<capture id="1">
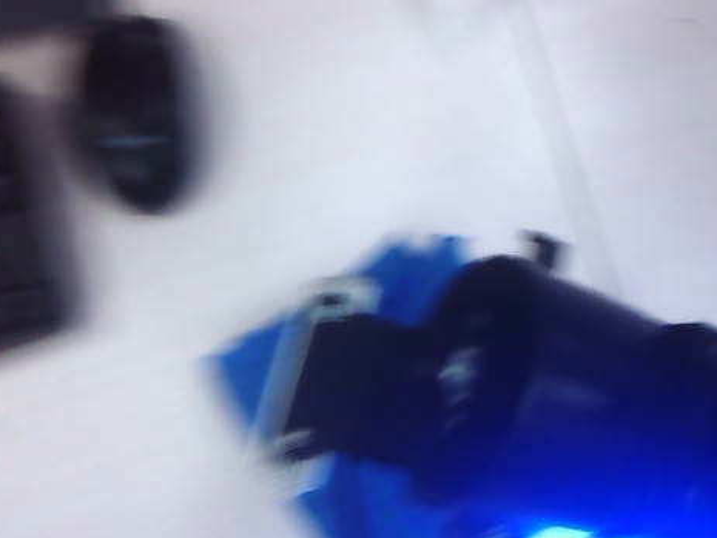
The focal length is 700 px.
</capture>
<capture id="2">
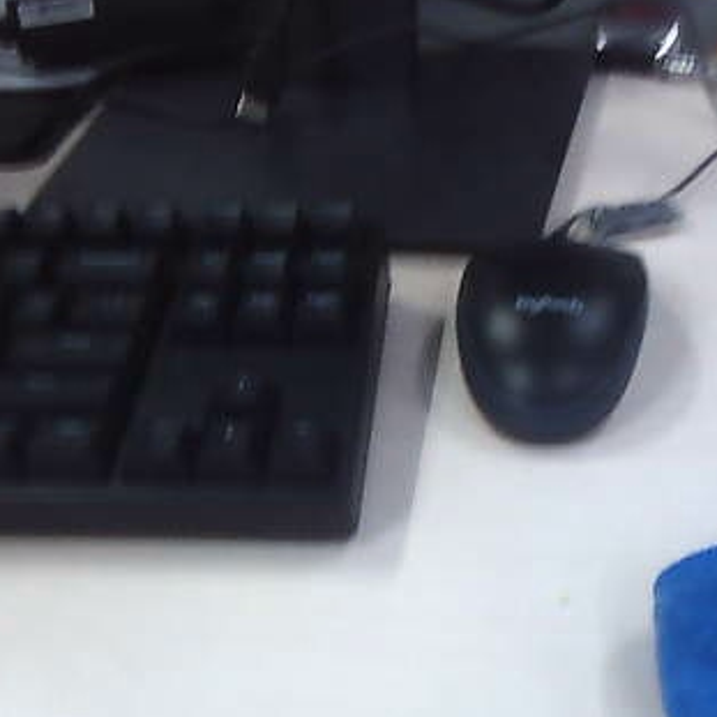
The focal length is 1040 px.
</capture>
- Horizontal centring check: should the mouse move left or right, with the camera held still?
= left
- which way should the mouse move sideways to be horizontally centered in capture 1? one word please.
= right
